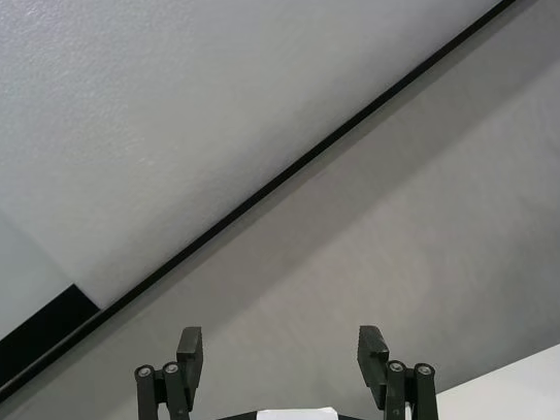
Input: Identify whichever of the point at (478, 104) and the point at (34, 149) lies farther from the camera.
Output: the point at (478, 104)
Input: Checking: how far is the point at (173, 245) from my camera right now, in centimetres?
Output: 51.4cm
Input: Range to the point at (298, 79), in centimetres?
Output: 49.4cm
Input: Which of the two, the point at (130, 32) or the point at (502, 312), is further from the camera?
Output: the point at (502, 312)
